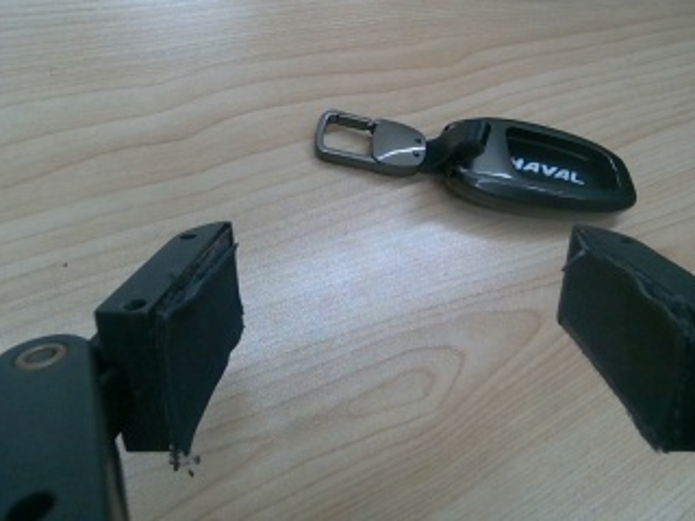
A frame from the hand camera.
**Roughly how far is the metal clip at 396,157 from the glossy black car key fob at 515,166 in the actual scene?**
About 2 inches

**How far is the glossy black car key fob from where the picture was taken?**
About 7 inches

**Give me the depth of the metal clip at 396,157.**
About 7 inches

